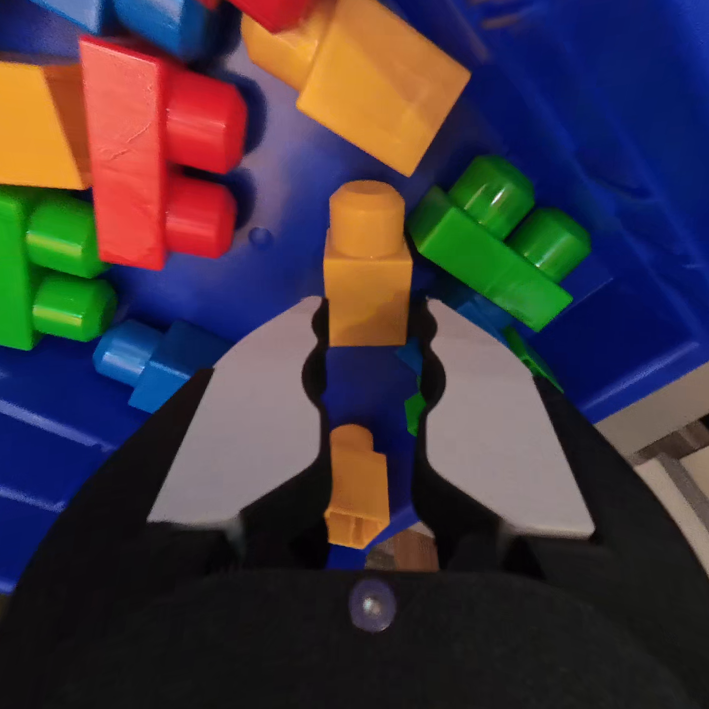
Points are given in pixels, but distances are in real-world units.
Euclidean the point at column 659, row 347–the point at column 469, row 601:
14.5 cm
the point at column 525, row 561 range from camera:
6.2 cm
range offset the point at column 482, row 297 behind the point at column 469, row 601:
9.8 cm
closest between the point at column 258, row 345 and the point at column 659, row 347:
The point at column 258, row 345
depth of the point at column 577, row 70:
6.8 cm
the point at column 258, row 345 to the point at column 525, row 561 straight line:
7.4 cm
